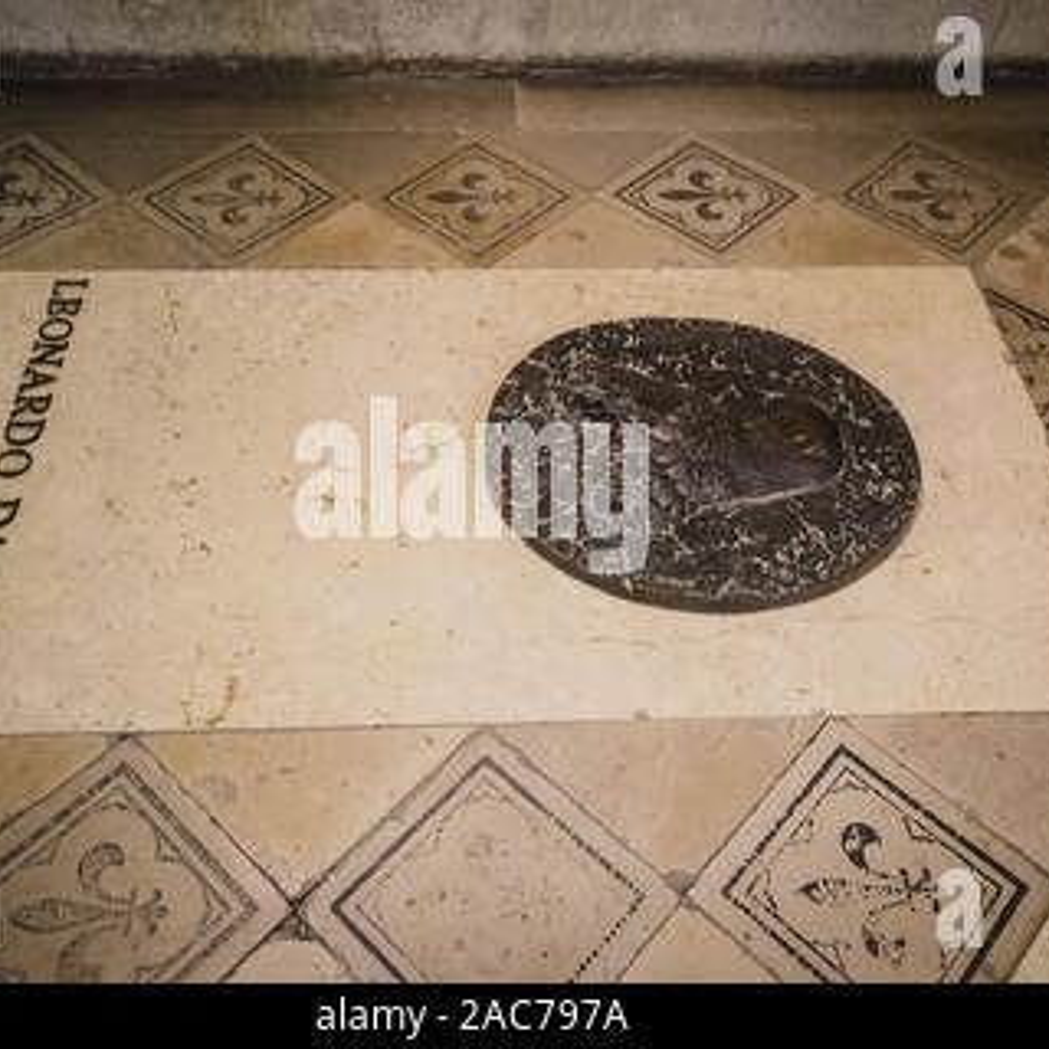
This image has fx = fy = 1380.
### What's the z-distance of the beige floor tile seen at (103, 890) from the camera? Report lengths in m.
about 1.67 m

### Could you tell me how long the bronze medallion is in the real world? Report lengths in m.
about 0.64 m

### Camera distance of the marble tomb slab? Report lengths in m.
about 1.91 m

